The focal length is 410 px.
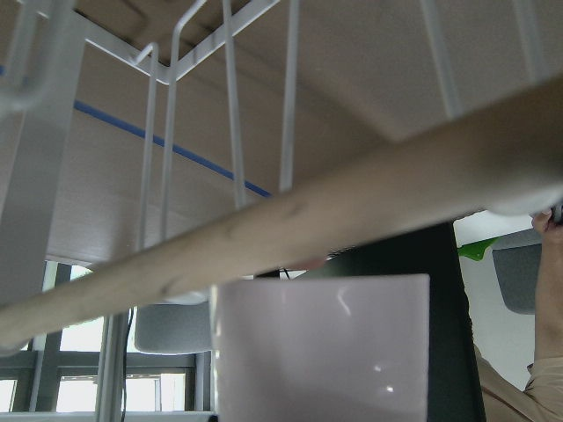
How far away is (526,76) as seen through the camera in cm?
29.7

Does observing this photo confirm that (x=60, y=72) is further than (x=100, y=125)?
No

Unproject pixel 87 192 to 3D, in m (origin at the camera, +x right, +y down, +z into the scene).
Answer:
(-0.204, -0.017, 0.425)

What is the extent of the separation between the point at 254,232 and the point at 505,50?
0.898 ft

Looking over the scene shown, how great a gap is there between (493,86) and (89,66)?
285 millimetres

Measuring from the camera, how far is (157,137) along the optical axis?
0.340 meters

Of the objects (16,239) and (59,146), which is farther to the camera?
(59,146)

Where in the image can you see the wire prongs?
[233,105]

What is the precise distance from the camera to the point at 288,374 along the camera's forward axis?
14.7cm

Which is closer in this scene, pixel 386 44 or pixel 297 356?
pixel 297 356

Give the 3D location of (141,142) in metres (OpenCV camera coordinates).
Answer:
(-0.120, -0.057, 0.345)

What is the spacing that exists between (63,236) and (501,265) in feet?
4.956

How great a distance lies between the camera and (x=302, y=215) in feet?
0.219

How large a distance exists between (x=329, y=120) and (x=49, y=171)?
0.214m

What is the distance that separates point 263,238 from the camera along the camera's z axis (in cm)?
7.2

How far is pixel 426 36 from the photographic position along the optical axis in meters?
0.256

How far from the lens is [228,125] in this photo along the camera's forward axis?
330 millimetres

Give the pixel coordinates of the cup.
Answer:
[322, 346]

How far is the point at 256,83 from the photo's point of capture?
0.937 ft
